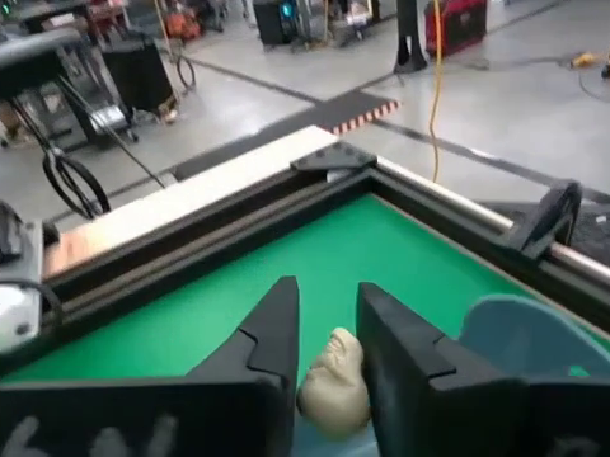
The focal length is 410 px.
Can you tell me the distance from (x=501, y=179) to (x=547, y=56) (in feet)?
5.085

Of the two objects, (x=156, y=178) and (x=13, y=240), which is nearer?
(x=13, y=240)

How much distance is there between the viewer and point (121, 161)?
8.880ft

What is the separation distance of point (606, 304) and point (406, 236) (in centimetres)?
12.8

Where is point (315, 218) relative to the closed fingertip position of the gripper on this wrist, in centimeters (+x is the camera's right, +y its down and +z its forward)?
(0.2, -2.7, 24.2)

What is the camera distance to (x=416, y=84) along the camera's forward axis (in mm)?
2779

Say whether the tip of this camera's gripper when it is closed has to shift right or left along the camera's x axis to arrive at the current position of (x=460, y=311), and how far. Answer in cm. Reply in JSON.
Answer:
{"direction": "right", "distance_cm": 8.9}

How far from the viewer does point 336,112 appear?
264.8 centimetres

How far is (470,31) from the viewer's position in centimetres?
307.0

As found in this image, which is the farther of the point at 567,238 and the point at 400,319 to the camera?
the point at 567,238

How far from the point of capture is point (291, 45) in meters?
4.277

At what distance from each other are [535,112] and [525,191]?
0.747 meters

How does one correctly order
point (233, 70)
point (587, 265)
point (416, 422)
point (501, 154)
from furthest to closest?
point (233, 70) → point (501, 154) → point (587, 265) → point (416, 422)

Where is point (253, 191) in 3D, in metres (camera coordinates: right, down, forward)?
(-0.048, -0.034, 0.379)

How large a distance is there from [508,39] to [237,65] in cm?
242.5

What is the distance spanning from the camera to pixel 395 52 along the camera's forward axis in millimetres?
3372

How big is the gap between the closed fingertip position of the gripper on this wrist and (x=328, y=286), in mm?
183

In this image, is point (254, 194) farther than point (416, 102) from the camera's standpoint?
No

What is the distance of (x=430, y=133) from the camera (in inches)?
86.63

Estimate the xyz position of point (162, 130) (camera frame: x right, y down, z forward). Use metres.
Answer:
(-1.073, -0.737, 3.050)

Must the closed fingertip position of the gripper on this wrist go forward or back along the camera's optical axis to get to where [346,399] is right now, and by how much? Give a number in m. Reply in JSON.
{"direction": "back", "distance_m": 0.023}

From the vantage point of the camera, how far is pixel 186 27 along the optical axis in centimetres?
483.4

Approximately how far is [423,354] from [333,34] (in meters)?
4.160

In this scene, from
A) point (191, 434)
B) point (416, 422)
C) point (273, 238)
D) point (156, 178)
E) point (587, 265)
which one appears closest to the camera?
point (191, 434)

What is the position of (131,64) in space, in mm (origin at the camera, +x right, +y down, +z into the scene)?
(-1282, -1214, 2987)

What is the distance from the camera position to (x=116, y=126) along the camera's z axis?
3.162 metres

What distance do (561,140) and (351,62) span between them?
1.901 meters
